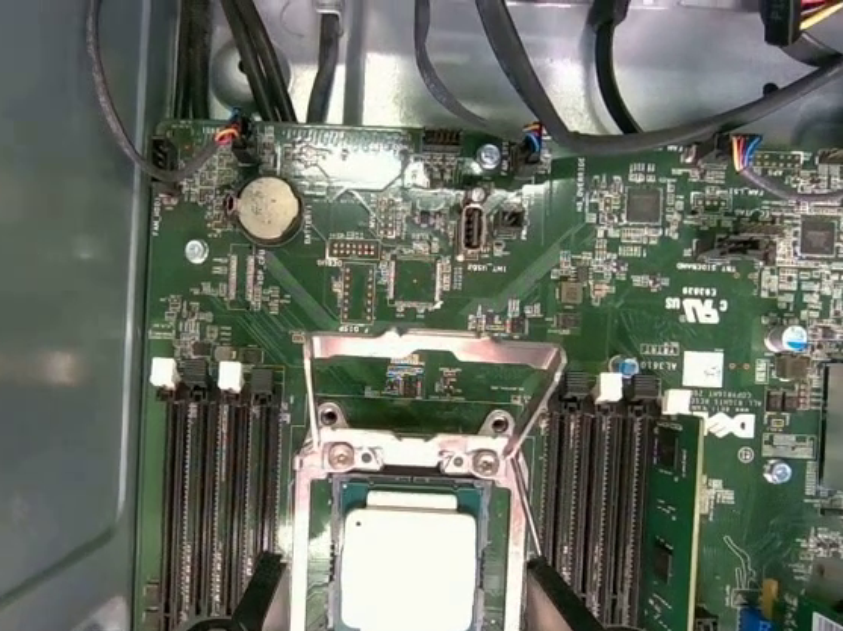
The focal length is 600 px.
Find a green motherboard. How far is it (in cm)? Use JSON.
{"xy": [687, 506], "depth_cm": 17.0}
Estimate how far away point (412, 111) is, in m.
0.212
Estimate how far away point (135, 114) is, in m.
0.189
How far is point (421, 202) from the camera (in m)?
0.198
